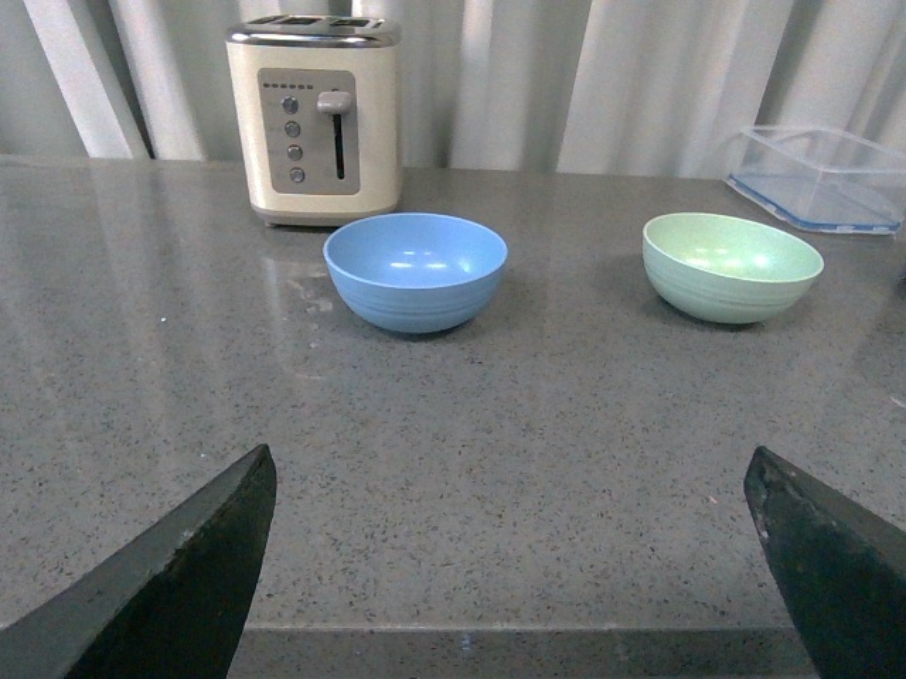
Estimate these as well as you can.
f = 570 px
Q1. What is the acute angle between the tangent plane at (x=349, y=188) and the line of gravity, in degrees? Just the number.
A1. 3

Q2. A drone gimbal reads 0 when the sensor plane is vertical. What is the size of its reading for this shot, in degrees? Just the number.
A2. 32

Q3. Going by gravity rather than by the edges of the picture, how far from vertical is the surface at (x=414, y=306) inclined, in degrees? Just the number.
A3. 17

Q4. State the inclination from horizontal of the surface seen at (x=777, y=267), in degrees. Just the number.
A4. 58

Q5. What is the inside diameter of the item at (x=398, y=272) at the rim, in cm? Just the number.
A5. 12.8

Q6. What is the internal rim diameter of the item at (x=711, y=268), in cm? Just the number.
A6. 12.5

